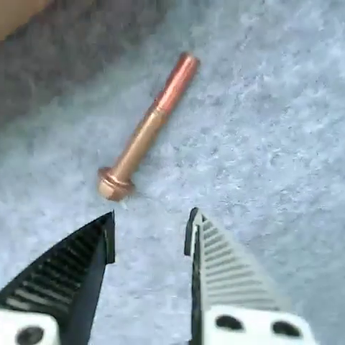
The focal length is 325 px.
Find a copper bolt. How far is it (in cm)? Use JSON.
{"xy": [148, 129], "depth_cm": 13.7}
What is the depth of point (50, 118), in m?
0.137
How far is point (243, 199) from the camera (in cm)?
15.7
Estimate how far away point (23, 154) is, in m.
0.145
